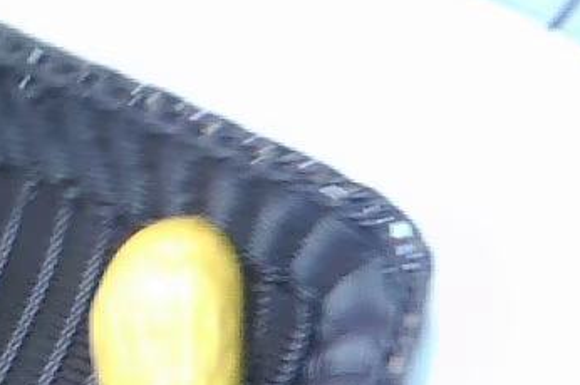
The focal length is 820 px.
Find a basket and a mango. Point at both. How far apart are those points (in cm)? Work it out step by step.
Basket: pixel (337, 374), depth: about 36.5 cm
Mango: pixel (170, 349), depth: about 35.8 cm
Offset in the image plane: about 7.3 cm
Depth offset = 36.5 - 35.8 = 0.7 cm
Total distance = sqrt(offset in the image plane^2 + depth offset^2) = sqrt(7.3^2 + 0.7^2) = 7.3 cm
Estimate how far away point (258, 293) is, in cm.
42.0
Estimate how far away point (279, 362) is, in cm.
41.4
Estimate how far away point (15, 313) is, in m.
0.406
